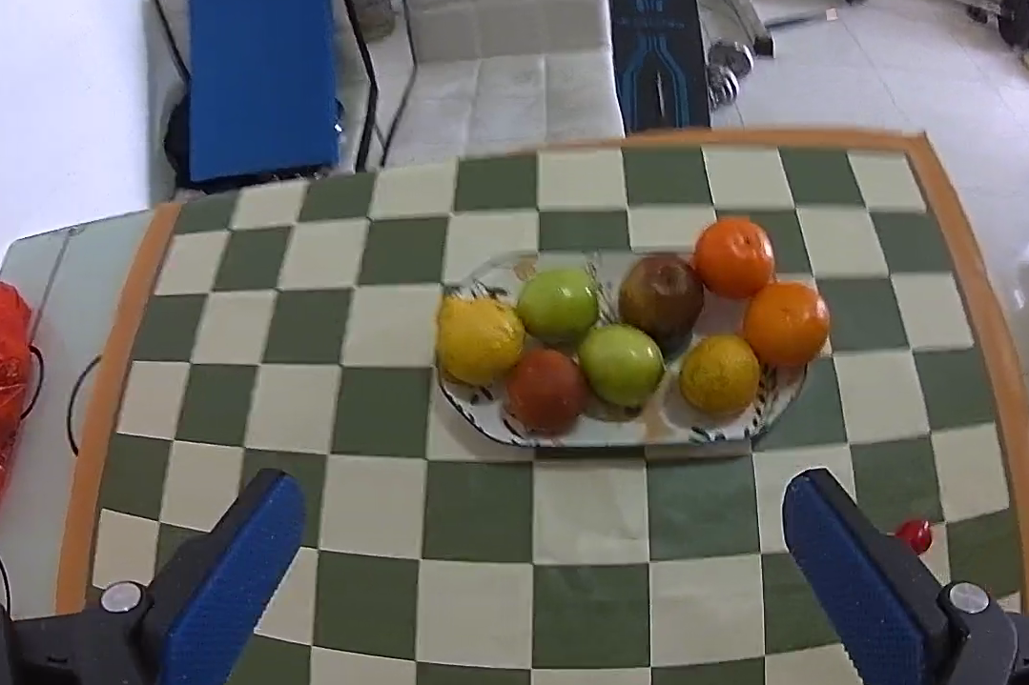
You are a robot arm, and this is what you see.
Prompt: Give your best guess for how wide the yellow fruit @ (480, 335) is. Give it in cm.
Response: ~5.8 centimeters

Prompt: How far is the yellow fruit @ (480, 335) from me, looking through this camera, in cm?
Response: ~38.7 centimeters

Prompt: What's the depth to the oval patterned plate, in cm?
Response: ~40.3 centimeters

